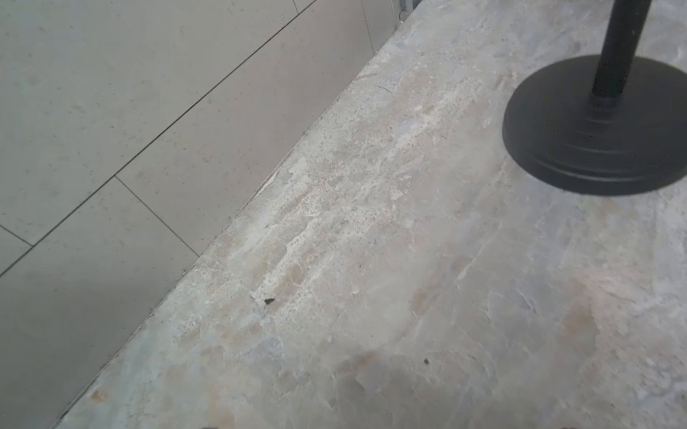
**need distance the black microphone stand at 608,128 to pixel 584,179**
Around 3.5 centimeters

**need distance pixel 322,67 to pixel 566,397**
Around 33.1 centimeters

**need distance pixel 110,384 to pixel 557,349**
Around 23.1 centimeters

